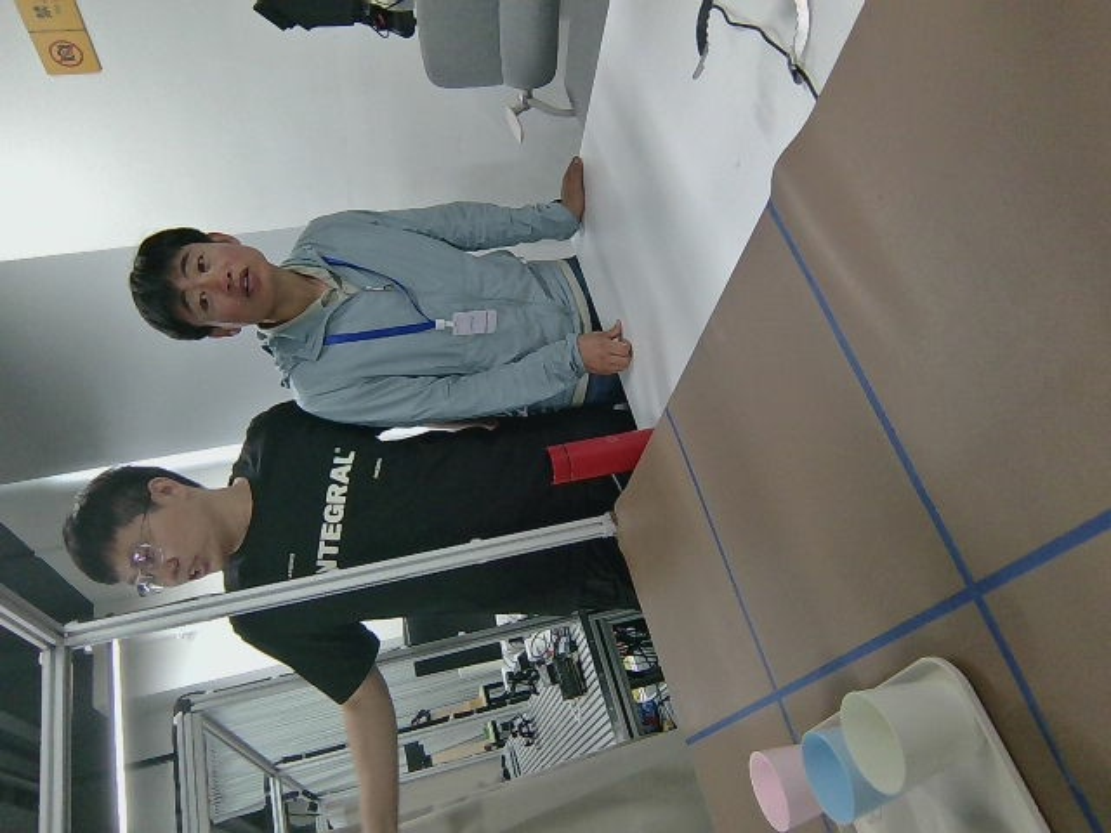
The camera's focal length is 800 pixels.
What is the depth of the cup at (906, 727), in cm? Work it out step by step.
Physical size ≈ 9.8 cm
Edges: (853, 754), (966, 697)
Size in the image = √((966 − 853)² + (754 − 697)²) = 127 px
Depth = focal length × physical size ÷ size in the image = 800 × 9.8 ÷ 127 = 61.7 cm
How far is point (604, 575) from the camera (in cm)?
153.5
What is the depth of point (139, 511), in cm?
126.8
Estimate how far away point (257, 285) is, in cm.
135.4
